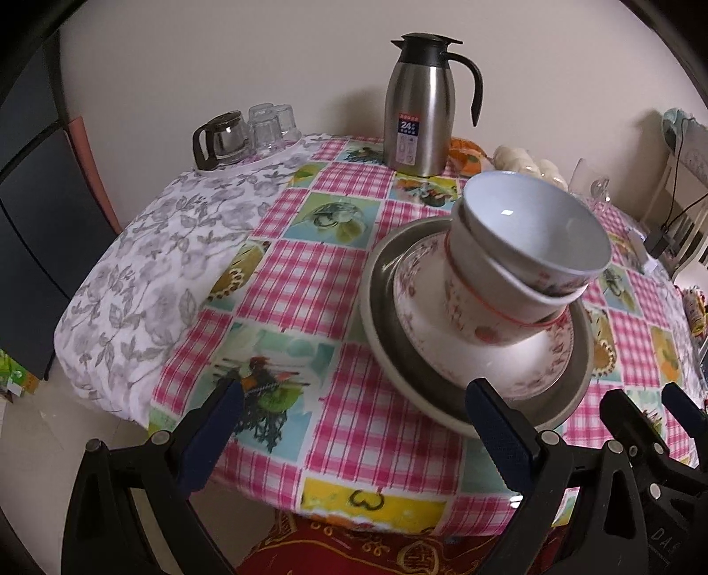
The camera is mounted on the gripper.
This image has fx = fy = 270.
Give the range difference of pixel <246, 157> relative to pixel <293, 245>. Reply in plain English.
Answer:
Pixel <246, 157> is farther by 164 mm.
Give the range difference of pixel <403, 76> relative to pixel <452, 467>. Reply in plain English.
Answer:
Pixel <403, 76> is farther by 142 mm.
Give the range difference of pixel <168, 171> relative to pixel <465, 523>. Reply in plain English.
Answer:
Pixel <168, 171> is farther by 607 mm.
Distance, pixel <246, 157> to pixel <293, 245>? Reply in plain English.
Answer:
About 336 mm.
Calculate the distance from pixel <452, 467> to pixel <321, 446>. Reply in plain English.
Answer:
It comes to 107 mm.
What's the camera depth reading for pixel <321, 446>? Reply in plain English.
Answer:
Its depth is about 192 mm.
Estimate how far pixel <403, 76> lies from pixel <168, 171> in the physical scene. Reply in plain English.
Answer:
Approximately 901 mm.
